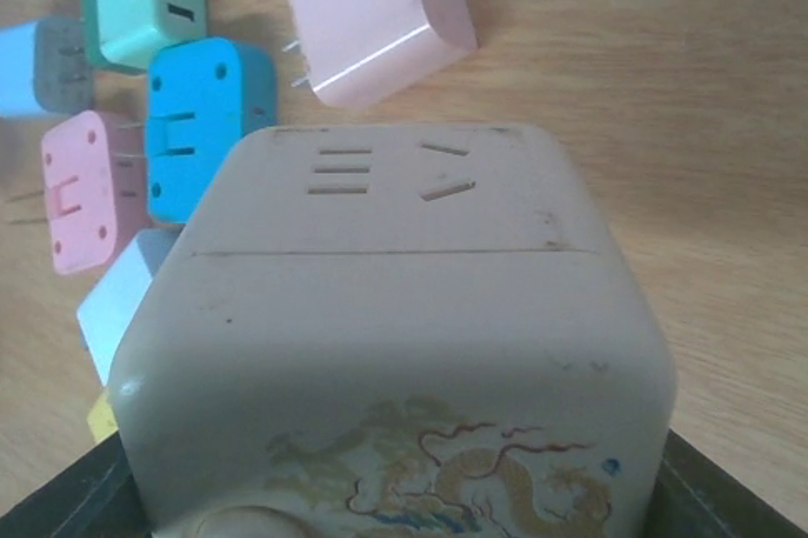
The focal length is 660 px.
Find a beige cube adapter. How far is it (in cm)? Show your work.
Location: (392, 297)
Edge pixels: (110, 368), (673, 368)
Apparent size = 673 - 110 = 563 px
Actual size ~ 5.6 cm
Distance from the camera = focal length * actual size / apparent size = 660 * 5.6 / 563 = 6.6 cm
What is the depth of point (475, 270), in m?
0.071
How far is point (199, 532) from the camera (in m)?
0.071
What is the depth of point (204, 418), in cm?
6.4
